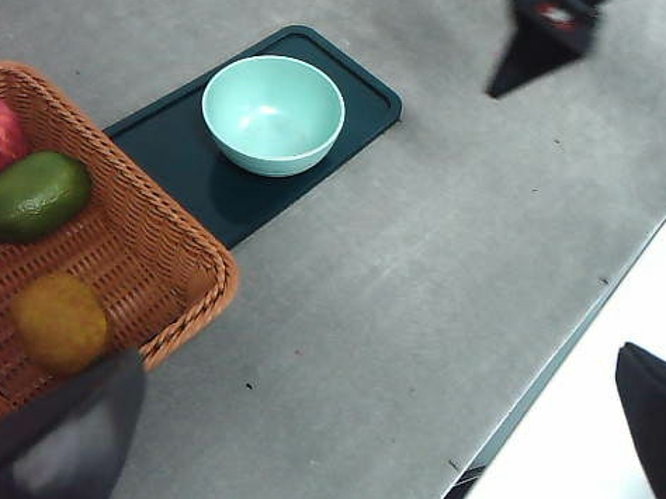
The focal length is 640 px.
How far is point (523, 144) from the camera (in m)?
0.649
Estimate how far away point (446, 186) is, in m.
0.603
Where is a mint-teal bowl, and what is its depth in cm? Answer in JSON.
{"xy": [273, 114], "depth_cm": 60.5}
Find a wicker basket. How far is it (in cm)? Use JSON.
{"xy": [162, 252], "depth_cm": 48.2}
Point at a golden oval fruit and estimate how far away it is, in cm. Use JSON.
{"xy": [61, 322], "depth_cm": 41.6}
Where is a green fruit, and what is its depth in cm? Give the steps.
Location: (33, 196)
Opposite edges: (10, 167), (52, 230)
Apparent size = sqrt((52 - 10)**2 + (230 - 167)**2) = 76 px
Physical size ~ 5.3 cm
Distance = focal length * physical size / apparent size = 640 * 5.3 / 76 = 44.6 cm
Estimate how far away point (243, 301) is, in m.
0.505
